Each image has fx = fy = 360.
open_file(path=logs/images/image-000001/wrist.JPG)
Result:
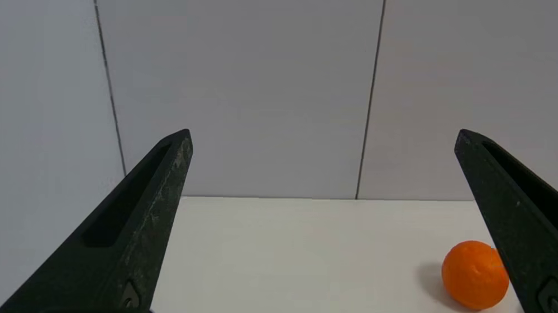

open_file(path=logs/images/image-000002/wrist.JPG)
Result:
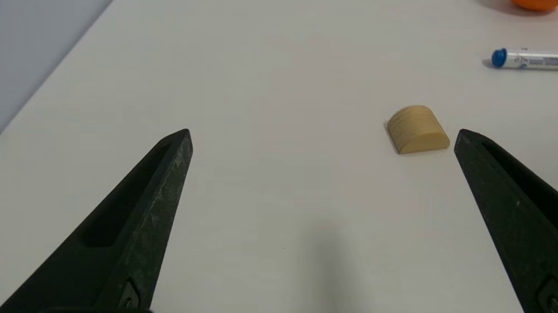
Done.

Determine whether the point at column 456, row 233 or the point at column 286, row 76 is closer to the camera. The point at column 456, row 233
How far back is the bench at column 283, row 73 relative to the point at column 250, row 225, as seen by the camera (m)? 0.106 metres
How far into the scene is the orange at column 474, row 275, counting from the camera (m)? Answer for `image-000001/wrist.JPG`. 0.407 metres
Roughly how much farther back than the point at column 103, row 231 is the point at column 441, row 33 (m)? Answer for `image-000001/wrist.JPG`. 0.430 metres
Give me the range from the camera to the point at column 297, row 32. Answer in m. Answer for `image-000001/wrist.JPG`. 0.519 metres
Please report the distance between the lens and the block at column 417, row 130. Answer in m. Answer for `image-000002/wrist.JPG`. 0.237 metres
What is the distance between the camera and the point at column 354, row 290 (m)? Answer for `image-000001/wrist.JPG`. 0.457 metres
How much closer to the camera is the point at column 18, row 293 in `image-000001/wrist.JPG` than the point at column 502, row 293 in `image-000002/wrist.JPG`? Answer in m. 0.110 metres
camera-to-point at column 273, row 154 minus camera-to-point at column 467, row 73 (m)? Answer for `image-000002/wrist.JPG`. -0.046 metres
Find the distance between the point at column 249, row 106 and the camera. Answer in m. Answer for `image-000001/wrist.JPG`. 0.573 metres
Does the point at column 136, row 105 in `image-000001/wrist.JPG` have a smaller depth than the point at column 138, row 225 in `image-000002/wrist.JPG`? No
